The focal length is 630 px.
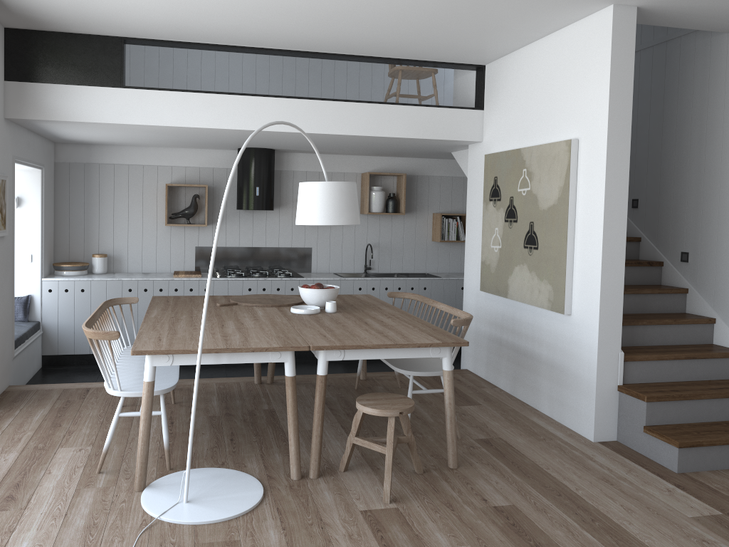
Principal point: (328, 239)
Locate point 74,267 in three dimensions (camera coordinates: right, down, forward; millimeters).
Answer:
(-2629, 287, 6519)

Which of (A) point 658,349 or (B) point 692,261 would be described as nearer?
(A) point 658,349

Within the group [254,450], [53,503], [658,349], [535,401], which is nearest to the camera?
[53,503]

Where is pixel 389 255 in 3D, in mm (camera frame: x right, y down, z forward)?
(739, 189, 7630)

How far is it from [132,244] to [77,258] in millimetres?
591

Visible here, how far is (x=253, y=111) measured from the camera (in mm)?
5310

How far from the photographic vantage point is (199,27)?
15.6 feet

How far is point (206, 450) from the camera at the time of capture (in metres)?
3.86

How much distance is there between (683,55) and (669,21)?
0.83 m

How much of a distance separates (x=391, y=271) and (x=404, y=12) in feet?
12.7

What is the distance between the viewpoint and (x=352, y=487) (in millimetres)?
3390

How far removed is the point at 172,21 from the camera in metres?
4.60

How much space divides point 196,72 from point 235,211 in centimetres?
222

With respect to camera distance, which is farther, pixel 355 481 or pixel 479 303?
pixel 479 303

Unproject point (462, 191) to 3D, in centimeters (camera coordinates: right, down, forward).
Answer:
(166, -60, 779)

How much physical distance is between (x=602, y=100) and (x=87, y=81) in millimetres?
3835

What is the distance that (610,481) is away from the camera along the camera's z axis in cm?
354

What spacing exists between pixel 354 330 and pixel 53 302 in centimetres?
377

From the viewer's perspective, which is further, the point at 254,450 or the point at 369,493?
the point at 254,450

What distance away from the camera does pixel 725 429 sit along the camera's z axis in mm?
3884

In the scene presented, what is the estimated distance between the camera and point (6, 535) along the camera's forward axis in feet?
9.25

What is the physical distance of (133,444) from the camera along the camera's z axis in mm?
3928

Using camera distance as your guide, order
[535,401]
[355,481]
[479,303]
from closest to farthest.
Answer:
[355,481], [535,401], [479,303]
